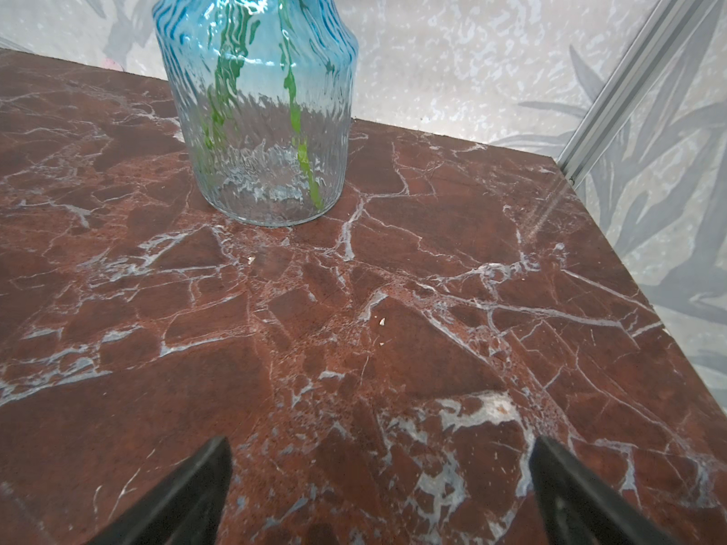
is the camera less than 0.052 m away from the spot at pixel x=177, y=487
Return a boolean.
false
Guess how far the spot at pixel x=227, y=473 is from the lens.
9.7 cm
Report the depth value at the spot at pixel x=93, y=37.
36.4 cm
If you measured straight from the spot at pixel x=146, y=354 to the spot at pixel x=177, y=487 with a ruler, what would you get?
12.6 cm
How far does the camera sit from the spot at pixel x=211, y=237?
23.4 cm
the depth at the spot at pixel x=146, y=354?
17.6 cm
